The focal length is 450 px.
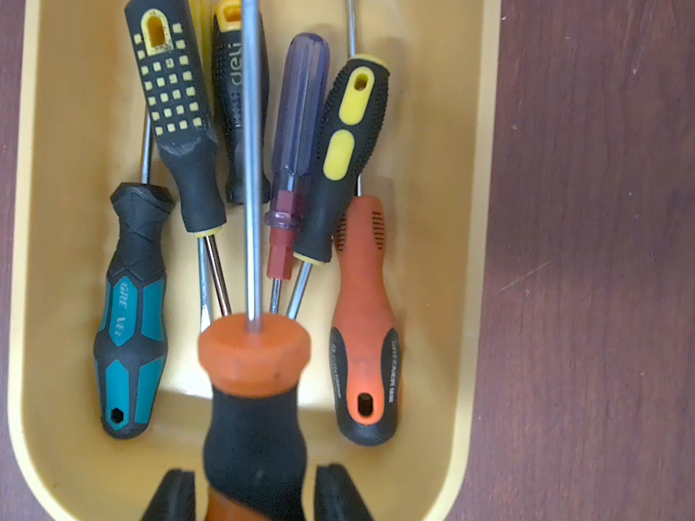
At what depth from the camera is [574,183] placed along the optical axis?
0.794 feet

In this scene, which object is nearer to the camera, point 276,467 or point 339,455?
point 276,467

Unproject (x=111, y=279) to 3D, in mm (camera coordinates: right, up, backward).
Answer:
(-104, -8, -184)

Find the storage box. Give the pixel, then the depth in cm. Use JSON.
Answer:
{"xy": [482, 158], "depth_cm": 16.3}

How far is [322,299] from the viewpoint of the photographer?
222 millimetres

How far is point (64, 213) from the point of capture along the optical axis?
0.543ft

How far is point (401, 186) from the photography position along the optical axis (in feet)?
0.729

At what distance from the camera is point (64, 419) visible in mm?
169

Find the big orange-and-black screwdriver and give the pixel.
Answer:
(251, 401)

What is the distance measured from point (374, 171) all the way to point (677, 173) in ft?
0.476

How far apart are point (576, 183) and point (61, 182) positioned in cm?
23.6

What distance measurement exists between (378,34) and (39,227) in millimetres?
171

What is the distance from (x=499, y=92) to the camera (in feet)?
0.769

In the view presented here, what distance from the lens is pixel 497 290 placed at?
23.9cm

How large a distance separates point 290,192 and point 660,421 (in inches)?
8.15

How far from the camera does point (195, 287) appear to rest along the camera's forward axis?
213 millimetres

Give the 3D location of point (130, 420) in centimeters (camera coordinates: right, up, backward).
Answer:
(-9.5, -6.6, -18.6)

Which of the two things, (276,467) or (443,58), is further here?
(443,58)

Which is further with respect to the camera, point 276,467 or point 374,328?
point 374,328
